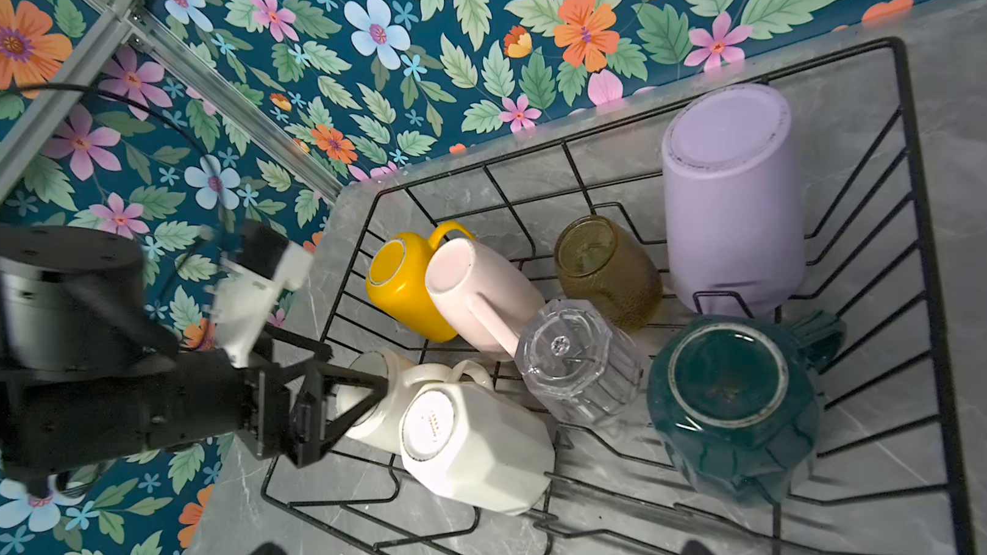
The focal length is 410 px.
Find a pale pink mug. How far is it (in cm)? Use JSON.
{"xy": [488, 300], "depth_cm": 32.8}
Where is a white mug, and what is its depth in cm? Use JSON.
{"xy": [475, 445], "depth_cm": 27.9}
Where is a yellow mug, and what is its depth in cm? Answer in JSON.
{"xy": [398, 293], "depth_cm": 38.8}
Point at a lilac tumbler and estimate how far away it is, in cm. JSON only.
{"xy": [731, 171], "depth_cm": 20.7}
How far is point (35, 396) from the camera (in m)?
0.207
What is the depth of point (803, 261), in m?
0.256
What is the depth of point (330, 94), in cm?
66.0
